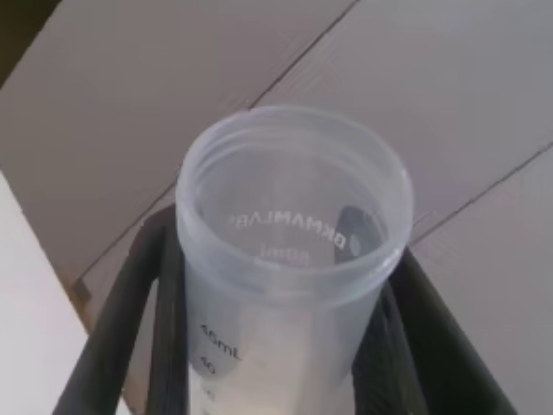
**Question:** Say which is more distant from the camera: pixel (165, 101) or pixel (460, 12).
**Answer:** Pixel (165, 101)

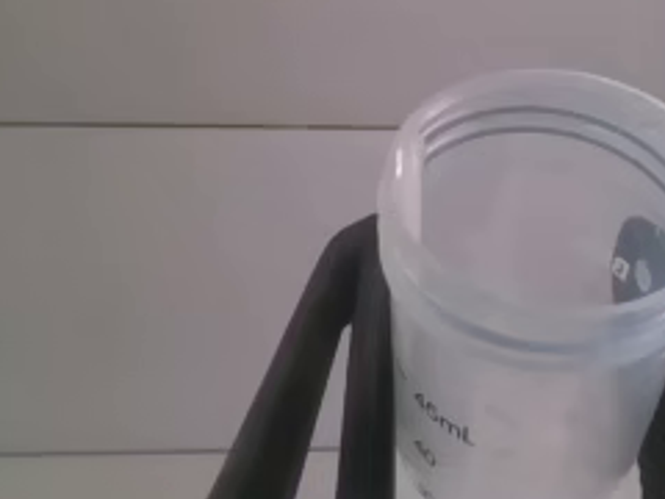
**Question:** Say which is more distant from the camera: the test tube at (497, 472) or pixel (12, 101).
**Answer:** Pixel (12, 101)

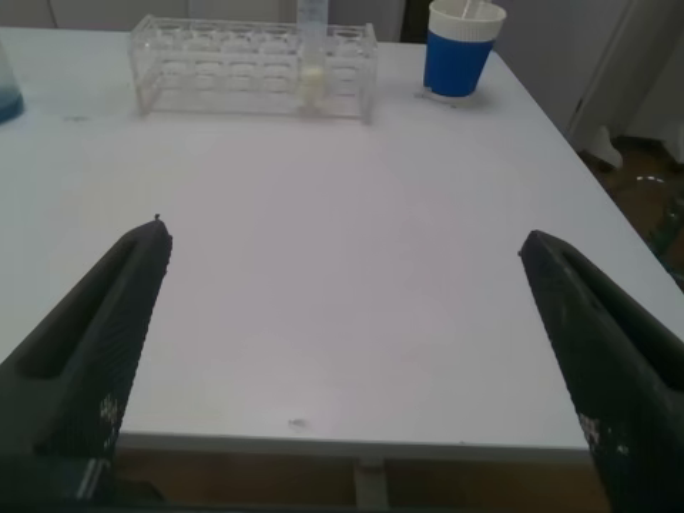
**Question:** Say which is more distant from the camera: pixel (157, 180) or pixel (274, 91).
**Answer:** Pixel (274, 91)

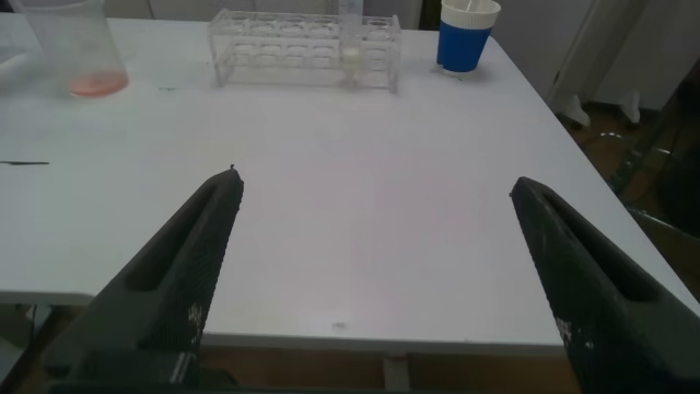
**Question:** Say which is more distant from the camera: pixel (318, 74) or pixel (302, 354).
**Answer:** Pixel (318, 74)

